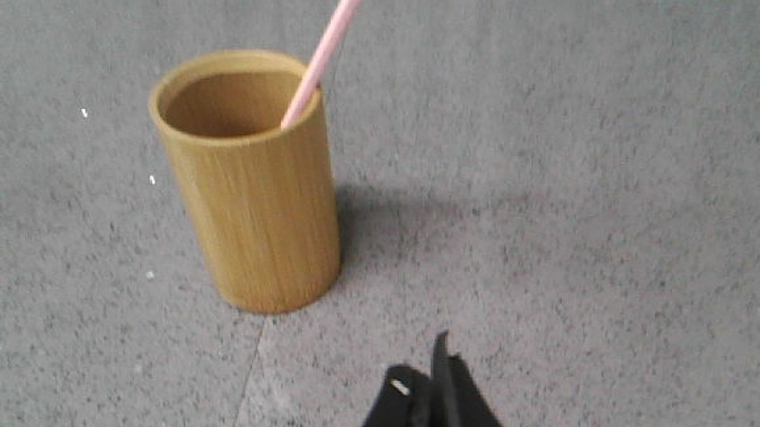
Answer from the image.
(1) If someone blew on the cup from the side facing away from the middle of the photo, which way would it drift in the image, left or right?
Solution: right
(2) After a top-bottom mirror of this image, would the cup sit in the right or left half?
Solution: left
